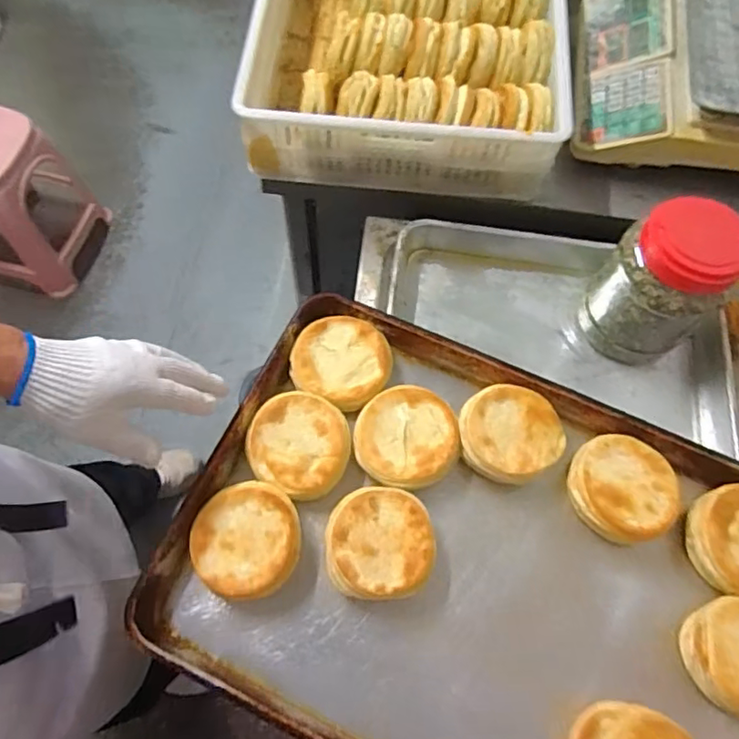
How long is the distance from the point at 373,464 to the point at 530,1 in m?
0.706

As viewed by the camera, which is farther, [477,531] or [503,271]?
[503,271]

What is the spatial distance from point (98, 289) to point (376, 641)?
5.000 ft

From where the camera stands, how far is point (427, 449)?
1.956ft

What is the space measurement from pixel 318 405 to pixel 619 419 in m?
0.322

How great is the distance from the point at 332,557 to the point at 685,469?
0.388 meters

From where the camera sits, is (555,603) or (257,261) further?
(257,261)

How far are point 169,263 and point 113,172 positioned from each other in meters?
0.429

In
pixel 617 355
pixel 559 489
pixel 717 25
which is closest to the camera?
pixel 559 489

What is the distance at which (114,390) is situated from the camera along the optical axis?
0.476m

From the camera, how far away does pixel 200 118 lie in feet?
6.764

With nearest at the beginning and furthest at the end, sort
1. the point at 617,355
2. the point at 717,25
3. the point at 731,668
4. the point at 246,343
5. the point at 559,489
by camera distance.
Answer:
the point at 731,668, the point at 559,489, the point at 617,355, the point at 717,25, the point at 246,343

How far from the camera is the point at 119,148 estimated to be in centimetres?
196.4

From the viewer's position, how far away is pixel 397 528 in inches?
22.08

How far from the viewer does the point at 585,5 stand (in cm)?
94.7

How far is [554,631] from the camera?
570 mm

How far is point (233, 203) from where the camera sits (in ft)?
6.258

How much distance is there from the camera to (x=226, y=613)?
0.560 meters

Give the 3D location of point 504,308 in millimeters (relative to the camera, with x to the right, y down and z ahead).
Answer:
(177, -81, 766)

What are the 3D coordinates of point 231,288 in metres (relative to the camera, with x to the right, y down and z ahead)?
(-0.424, -0.248, 1.725)

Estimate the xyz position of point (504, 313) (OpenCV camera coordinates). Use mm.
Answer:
(177, -75, 764)

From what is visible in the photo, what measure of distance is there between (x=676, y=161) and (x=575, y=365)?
32.7cm

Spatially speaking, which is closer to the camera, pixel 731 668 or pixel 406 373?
pixel 731 668
